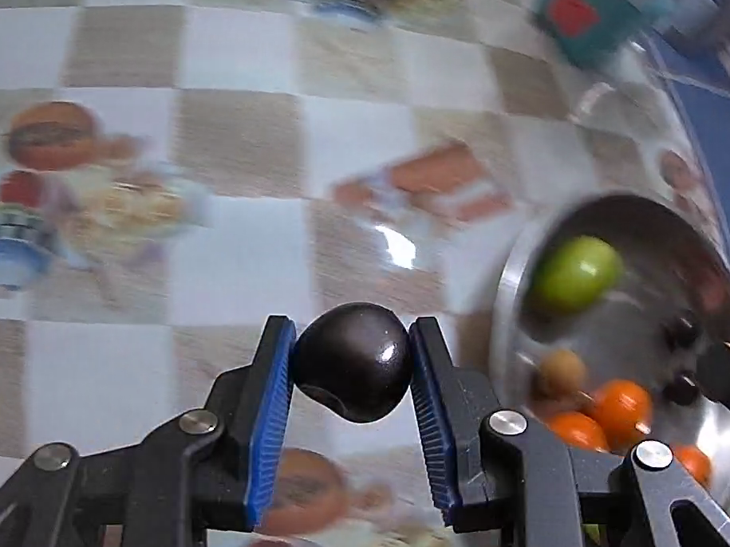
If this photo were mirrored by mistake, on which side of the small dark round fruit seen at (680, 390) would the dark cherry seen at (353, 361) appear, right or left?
Right.

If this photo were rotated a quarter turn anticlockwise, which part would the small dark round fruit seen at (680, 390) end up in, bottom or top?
Top.

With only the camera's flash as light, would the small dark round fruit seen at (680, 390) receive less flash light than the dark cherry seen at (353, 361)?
Yes.

